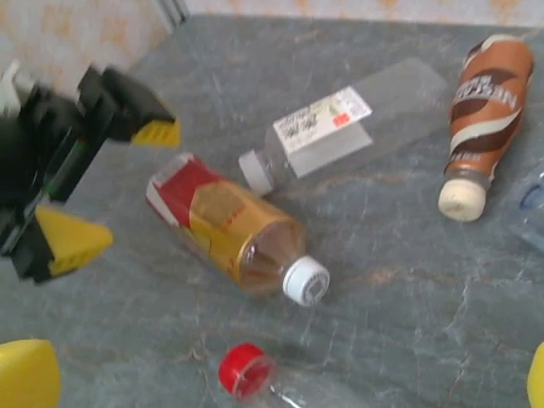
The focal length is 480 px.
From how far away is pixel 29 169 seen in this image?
0.910ft

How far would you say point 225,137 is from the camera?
1.759ft

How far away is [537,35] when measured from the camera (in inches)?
18.69

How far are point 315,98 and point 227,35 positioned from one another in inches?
10.14

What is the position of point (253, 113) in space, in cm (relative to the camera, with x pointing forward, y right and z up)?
(55.0, -2.2, 10.5)

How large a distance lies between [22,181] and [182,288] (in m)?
0.172

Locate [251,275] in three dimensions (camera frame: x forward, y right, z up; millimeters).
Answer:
(341, -14, -50)

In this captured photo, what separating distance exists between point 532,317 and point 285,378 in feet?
0.531

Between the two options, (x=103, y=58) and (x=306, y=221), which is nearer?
(x=306, y=221)

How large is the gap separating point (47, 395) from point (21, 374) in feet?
0.037

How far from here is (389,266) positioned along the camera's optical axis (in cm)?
35.5

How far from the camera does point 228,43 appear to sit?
697 mm

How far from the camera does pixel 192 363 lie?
1.174 feet

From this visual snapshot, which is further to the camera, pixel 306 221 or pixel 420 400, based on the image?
pixel 306 221

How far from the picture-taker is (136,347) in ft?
1.262

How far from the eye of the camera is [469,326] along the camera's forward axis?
30.5 centimetres
